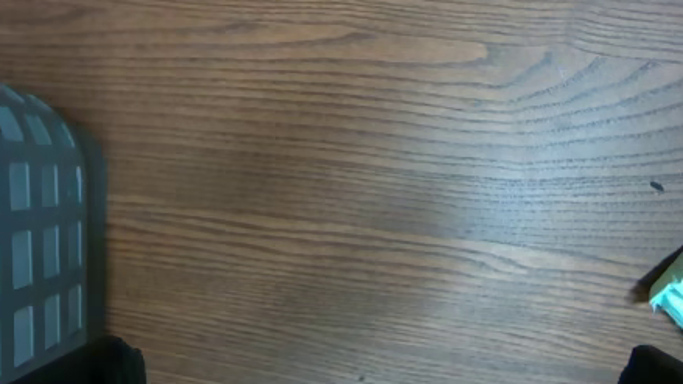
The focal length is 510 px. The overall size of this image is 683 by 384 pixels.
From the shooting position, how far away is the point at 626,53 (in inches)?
11.58

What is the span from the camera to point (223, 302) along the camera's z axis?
0.337 m

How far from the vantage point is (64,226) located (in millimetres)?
287

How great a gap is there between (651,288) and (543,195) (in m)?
0.085

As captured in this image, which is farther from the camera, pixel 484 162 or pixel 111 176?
pixel 111 176

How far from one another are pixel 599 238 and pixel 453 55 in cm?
14.5

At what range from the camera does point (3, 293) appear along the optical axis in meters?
0.238

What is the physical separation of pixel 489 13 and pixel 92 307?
314mm

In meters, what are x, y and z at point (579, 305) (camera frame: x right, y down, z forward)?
(0.148, 0.070, 0.303)

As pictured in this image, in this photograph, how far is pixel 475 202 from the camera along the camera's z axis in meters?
0.310

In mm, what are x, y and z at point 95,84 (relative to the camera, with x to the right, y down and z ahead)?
(-162, -71, 344)

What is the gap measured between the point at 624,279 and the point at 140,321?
0.312 m

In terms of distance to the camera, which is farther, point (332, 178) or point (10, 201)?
point (332, 178)

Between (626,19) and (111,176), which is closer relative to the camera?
(626,19)

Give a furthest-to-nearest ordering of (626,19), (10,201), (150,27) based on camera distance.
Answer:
(150,27)
(626,19)
(10,201)

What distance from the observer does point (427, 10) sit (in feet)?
1.020

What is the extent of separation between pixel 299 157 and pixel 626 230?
0.208 m

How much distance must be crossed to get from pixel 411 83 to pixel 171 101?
156 mm

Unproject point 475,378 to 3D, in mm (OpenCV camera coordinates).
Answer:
(85, 118, 314)

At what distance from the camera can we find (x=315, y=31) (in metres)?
0.321

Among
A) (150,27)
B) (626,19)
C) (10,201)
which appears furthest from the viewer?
(150,27)

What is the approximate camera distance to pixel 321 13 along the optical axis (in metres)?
0.320

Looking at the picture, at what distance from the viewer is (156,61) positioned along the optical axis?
1.107 feet
